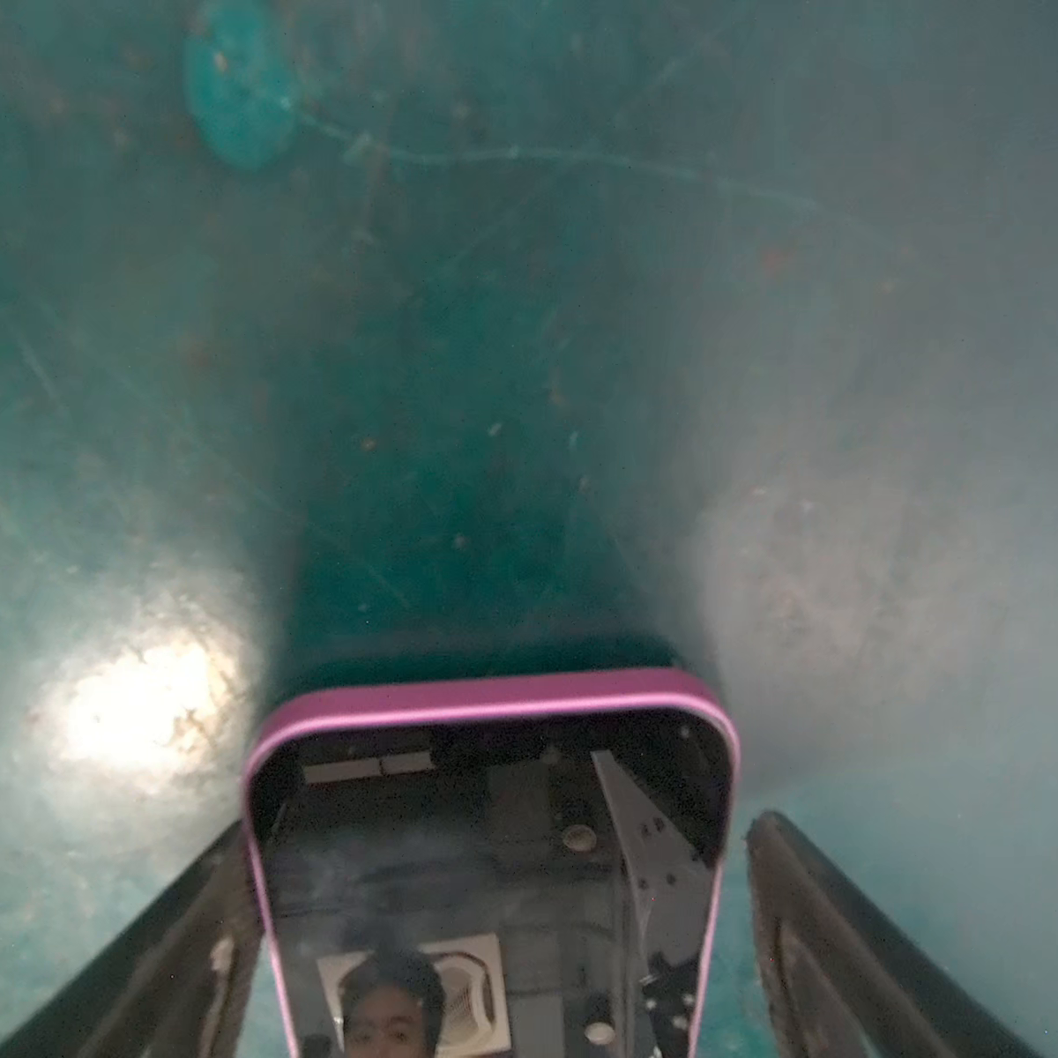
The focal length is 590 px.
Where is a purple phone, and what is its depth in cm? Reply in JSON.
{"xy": [487, 831], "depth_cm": 8.3}
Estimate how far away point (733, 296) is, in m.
0.08
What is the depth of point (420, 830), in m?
0.08
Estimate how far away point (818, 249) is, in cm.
7.6
